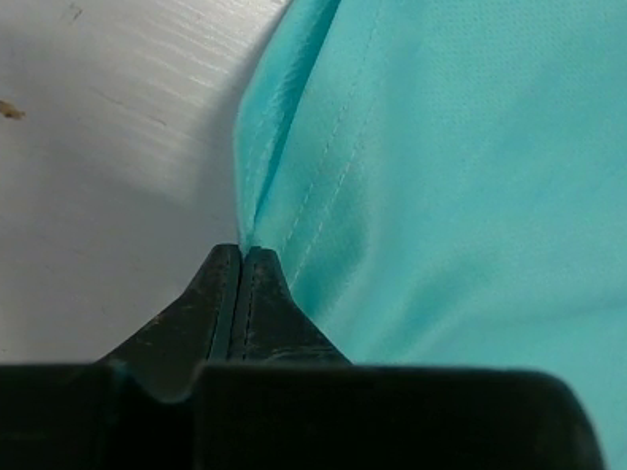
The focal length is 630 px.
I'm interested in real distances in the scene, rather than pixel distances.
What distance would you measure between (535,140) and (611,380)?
0.370ft

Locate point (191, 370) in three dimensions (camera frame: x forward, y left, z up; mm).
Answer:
(79, 15, -17)

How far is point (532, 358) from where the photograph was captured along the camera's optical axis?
0.234 metres

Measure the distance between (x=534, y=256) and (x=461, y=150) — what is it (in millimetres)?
47

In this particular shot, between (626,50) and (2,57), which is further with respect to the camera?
(626,50)

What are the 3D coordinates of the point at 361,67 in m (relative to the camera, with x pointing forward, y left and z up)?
(0.169, -0.013, 0.046)

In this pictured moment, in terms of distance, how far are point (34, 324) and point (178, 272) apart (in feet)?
0.144

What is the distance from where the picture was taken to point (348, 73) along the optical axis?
6.66 inches

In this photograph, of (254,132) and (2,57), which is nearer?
(2,57)

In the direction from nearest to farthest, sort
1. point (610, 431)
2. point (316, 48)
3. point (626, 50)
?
point (316, 48) → point (626, 50) → point (610, 431)

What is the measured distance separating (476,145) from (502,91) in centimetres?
1.7

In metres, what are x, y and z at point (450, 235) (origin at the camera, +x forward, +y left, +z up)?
(0.198, -0.042, 0.000)

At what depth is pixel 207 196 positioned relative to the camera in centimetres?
17.1

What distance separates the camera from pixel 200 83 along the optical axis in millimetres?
156

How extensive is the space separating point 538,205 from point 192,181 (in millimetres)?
109

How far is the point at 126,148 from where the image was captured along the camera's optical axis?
15.9 cm

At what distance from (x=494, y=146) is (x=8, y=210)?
139 mm

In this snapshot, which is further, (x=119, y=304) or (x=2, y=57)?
(x=119, y=304)

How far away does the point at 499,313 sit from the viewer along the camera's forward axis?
21.7 centimetres

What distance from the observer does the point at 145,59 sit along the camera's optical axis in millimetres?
150

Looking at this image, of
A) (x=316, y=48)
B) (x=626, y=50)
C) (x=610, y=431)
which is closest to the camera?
(x=316, y=48)

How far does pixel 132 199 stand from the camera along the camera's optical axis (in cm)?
16.6

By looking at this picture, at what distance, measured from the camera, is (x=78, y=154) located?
0.156 metres
